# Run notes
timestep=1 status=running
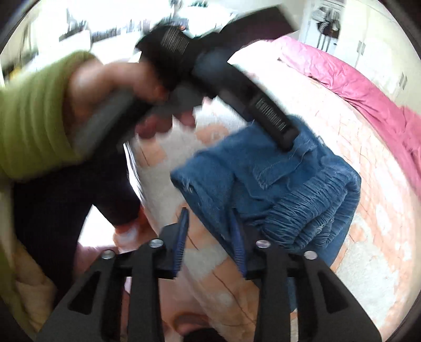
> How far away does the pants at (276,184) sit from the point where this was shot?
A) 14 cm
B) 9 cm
A
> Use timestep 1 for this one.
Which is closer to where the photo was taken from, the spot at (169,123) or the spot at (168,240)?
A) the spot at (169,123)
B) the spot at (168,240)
B
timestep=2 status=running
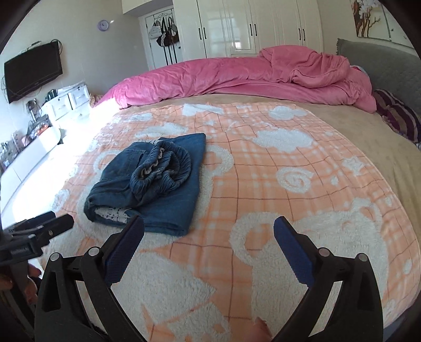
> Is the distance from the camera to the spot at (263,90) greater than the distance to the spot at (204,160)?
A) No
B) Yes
B
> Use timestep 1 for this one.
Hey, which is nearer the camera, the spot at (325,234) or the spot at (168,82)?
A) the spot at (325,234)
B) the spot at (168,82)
B
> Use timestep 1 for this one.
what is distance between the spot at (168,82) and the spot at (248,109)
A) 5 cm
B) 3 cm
A
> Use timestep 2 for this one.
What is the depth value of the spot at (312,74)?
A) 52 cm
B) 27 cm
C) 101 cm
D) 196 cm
A
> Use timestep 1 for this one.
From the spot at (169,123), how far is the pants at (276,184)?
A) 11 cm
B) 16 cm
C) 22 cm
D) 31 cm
A
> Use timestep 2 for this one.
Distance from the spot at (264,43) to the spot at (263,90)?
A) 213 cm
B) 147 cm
A
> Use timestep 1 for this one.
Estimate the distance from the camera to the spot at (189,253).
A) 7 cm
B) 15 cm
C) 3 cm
B
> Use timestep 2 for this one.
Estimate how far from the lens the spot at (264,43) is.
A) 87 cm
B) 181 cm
B
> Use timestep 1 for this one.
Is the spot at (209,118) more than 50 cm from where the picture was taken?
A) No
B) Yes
A
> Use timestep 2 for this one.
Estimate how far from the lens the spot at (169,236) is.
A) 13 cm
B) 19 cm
B
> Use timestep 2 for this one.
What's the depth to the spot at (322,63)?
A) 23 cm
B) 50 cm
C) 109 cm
B
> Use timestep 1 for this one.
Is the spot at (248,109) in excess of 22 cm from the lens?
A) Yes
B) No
B
